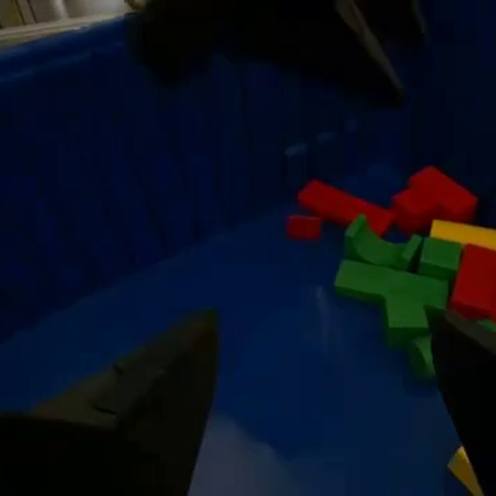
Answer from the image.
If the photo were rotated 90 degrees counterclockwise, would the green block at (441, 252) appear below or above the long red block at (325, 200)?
above

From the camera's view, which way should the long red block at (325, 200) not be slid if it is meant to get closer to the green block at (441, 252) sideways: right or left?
left

